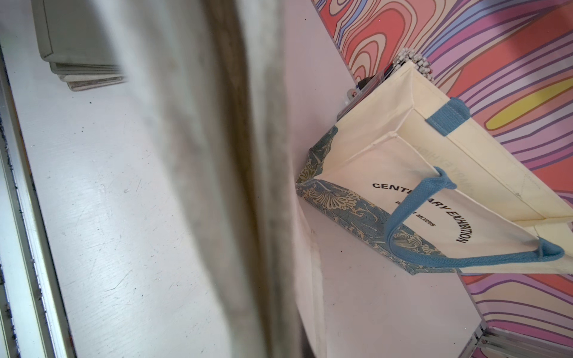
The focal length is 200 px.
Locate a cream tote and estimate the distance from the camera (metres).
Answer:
[418,186], 0.224 metres

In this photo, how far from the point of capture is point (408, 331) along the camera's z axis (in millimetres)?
413

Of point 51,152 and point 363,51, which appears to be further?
point 363,51

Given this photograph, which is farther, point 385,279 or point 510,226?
point 385,279

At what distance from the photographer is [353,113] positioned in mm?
329

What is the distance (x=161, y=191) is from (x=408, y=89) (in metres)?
0.38

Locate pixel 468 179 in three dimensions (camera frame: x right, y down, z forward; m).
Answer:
(0.302, 0.000, 0.317)

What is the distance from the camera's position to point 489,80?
388 mm

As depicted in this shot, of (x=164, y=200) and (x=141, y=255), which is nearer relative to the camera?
(x=141, y=255)

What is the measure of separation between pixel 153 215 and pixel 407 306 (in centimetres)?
53.1

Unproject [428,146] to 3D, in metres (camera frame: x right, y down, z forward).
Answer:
(0.230, -0.046, 0.304)

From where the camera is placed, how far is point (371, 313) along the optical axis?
398 mm

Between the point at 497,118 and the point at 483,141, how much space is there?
20.4 cm

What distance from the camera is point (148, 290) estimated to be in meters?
0.29

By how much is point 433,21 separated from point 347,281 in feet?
1.78

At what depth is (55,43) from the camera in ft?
1.01

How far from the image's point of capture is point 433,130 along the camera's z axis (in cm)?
28.4

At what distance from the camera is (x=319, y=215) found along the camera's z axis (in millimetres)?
422
